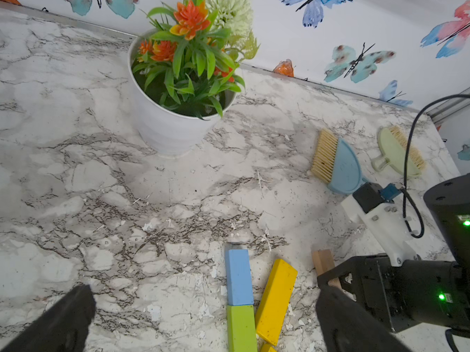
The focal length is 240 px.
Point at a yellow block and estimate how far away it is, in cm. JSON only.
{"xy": [271, 311], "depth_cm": 29.0}
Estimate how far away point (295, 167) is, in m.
0.417
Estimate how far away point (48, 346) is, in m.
0.070
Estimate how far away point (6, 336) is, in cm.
21.9
